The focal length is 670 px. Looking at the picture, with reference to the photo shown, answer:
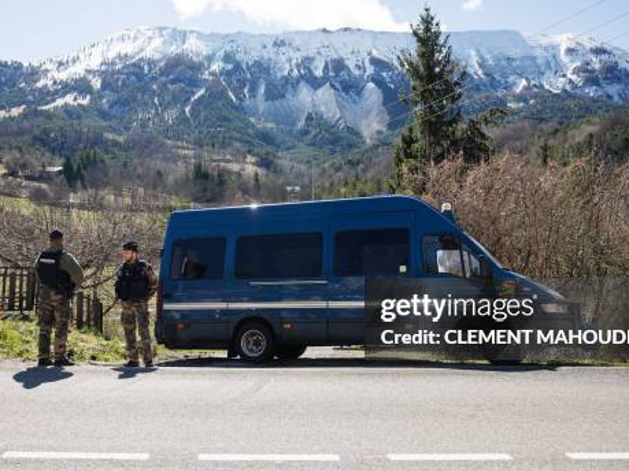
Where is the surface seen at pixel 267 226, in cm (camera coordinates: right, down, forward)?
(-84, -16, 1212)

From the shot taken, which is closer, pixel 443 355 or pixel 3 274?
pixel 443 355

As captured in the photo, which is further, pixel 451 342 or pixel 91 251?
pixel 91 251

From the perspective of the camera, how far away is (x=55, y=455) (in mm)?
5206

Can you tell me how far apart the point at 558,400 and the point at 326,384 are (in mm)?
2682

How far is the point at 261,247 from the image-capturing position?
12.1m

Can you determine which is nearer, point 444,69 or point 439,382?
point 439,382

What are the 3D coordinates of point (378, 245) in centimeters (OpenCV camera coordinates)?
(107, 17, 1130)

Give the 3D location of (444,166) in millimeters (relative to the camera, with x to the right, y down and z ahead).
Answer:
(4082, -2175, 21313)

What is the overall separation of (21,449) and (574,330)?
888 centimetres

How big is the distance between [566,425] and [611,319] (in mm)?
8064

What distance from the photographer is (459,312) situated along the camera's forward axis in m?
10.9

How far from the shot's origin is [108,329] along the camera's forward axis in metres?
21.6

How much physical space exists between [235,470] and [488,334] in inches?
268

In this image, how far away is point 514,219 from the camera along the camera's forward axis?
15.5 m

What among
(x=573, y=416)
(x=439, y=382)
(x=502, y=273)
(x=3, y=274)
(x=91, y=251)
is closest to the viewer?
(x=573, y=416)

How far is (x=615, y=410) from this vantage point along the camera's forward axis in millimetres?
6847

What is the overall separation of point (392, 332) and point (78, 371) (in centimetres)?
493

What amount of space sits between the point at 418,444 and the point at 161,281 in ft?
26.3

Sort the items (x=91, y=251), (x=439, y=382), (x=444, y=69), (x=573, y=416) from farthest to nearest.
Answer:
(x=444, y=69) → (x=91, y=251) → (x=439, y=382) → (x=573, y=416)

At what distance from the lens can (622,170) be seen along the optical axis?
15799 mm

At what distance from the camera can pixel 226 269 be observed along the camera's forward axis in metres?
12.2

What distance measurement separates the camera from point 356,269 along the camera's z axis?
37.2 feet
